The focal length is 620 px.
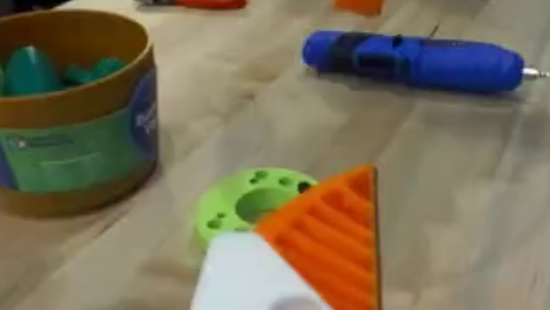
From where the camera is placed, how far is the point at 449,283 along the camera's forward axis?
0.373 meters

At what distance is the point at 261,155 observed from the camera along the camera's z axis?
19.65 inches

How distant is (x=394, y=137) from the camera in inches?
20.00

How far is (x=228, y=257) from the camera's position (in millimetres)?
153

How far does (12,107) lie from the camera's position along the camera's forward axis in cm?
38.9

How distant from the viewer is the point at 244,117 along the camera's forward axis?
1.805 feet

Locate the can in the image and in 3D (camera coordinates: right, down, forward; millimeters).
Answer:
(45, 110), at (-133, -26, 394)

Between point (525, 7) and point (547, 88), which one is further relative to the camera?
point (525, 7)

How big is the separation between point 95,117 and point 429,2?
0.481 m

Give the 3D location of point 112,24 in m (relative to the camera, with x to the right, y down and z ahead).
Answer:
(-0.119, -0.097, 0.491)

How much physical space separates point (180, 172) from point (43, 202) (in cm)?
9.6

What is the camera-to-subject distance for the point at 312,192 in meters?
0.176

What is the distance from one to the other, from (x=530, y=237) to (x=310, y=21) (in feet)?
1.302

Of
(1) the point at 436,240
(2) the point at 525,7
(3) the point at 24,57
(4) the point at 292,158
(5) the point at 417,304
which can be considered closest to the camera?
(5) the point at 417,304

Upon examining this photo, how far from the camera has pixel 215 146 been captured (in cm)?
51.5

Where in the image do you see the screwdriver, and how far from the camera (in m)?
[410,60], 0.552 m

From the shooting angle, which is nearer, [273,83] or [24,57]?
[24,57]

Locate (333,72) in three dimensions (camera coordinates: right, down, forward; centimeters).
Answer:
(5.8, -8.0, 60.7)

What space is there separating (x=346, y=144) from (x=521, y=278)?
18.5cm
